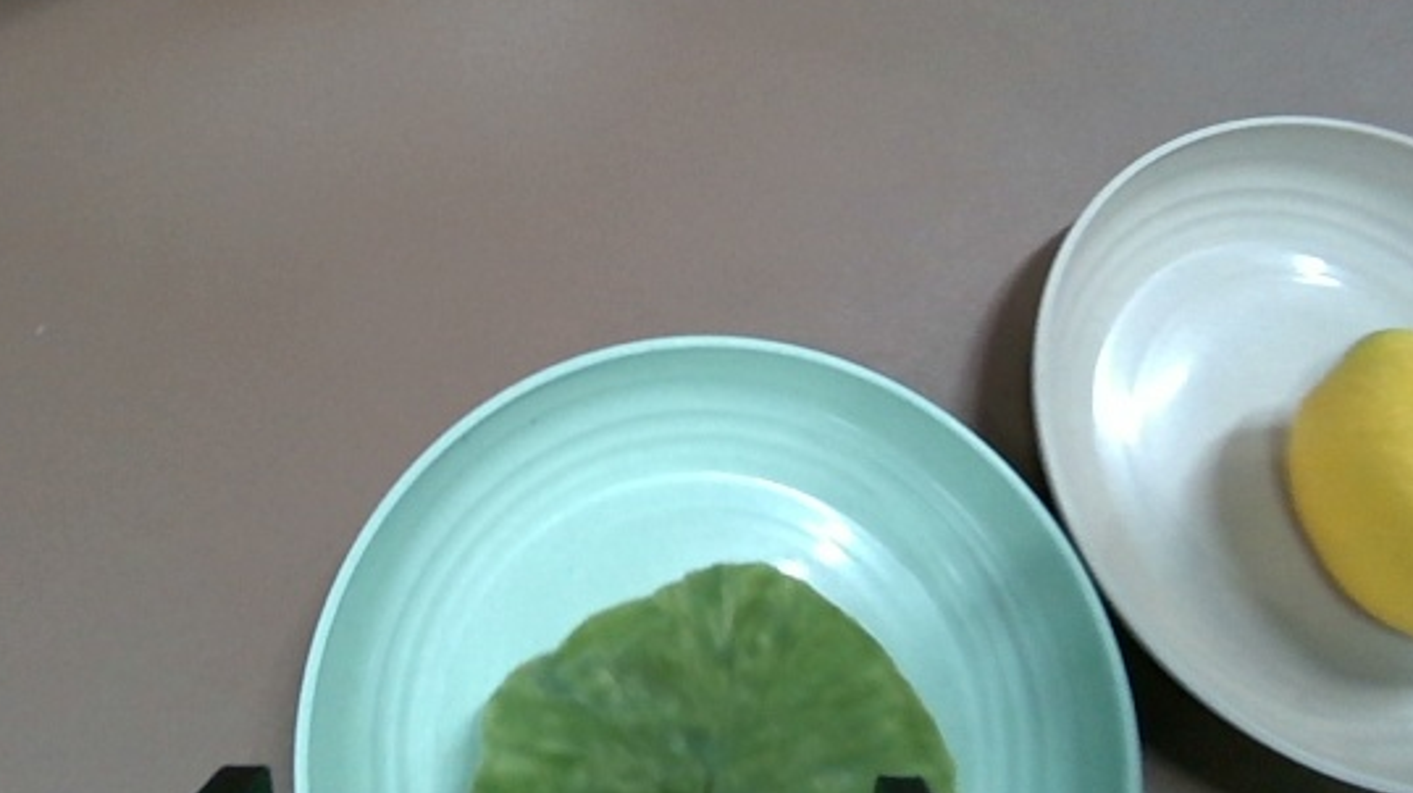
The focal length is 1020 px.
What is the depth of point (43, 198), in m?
0.29
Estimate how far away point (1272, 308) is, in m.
0.31
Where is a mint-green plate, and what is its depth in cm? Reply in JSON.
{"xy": [639, 466], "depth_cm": 27.4}
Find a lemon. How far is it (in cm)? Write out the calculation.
Pixel: (1380, 434)
Edges: (1378, 332), (1378, 618)
Apparent span = 618 - 332 = 286 px
Real span: about 7.5 cm
Distance from the camera = focal length * real span / apparent span = 1020 * 7.5 / 286 = 26.7 cm
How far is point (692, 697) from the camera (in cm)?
25.3
